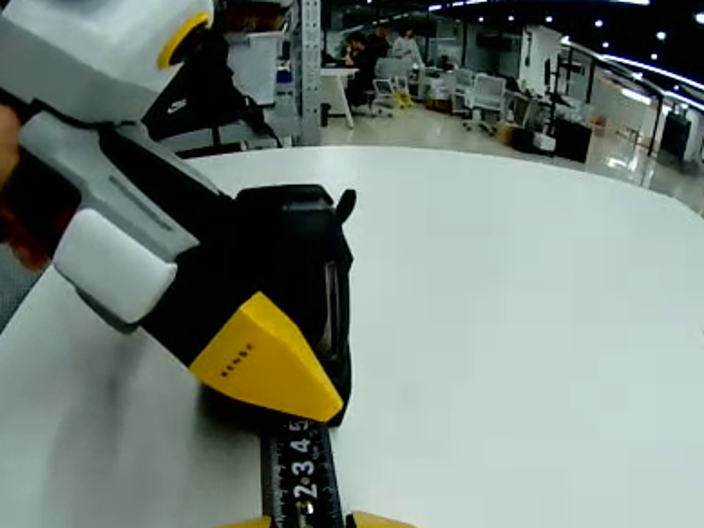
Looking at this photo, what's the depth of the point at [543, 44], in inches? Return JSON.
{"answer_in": 176.9}
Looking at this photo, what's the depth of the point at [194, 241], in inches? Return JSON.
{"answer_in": 4.2}
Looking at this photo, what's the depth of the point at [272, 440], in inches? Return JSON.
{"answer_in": 5.4}
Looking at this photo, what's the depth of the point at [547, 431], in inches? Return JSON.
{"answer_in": 6.1}
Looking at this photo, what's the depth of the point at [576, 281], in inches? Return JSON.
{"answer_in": 11.0}
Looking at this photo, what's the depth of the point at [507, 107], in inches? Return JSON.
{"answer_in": 173.0}
